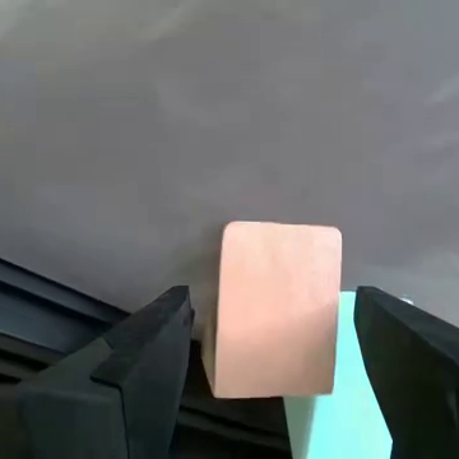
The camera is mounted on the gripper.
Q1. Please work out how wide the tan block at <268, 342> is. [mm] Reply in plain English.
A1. Around 29 millimetres across.

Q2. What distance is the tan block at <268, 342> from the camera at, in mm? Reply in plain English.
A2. Close to 98 millimetres.

